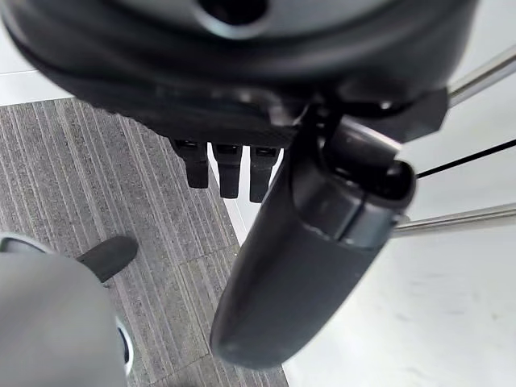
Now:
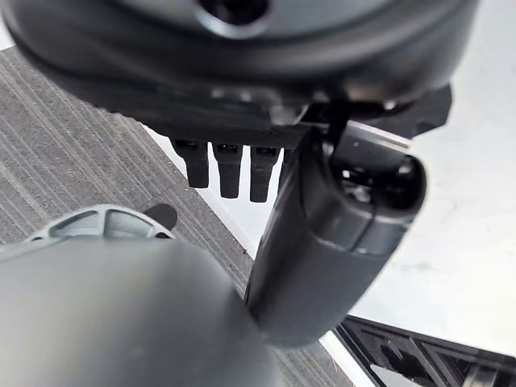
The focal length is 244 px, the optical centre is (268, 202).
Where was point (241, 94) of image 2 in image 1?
on the gripper
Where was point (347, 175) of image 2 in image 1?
moved
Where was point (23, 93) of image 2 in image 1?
[131, 131]
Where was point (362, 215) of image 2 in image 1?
moved
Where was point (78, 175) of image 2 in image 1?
[149, 216]
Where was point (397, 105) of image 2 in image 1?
on the gripper
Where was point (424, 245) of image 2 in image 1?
out of view
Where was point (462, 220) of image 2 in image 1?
out of view
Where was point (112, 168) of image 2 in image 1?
[179, 217]
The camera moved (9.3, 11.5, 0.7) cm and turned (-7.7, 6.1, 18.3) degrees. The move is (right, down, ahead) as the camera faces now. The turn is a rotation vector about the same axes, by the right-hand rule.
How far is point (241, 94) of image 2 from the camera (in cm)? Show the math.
In image 1: it moves with the camera, so can't triangulate
Depth: about 4.8 cm
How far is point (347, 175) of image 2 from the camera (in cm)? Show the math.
In image 1: it moved, so can't triangulate
Depth: about 5.5 cm
